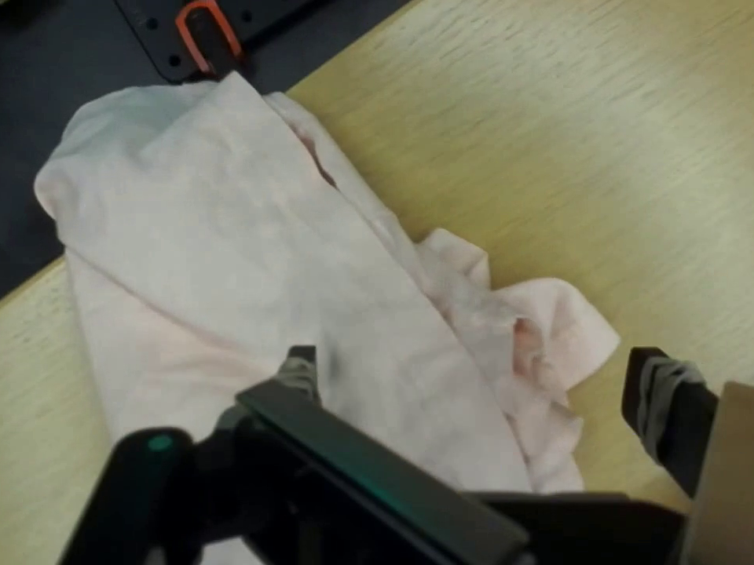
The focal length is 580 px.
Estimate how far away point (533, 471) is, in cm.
17.6
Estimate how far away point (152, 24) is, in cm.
35.6
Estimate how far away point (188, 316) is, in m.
0.200
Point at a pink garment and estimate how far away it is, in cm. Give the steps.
Position in the image: (241, 253)
Endpoints: (61, 239), (603, 318)
Size in pixels = sqrt((603 - 61)**2 + (318 - 239)**2) = 548 px
Real size ~ 20.3 cm
Distance = focal length * real size / size in pixels = 580 * 20.3 / 548 = 21.5 cm
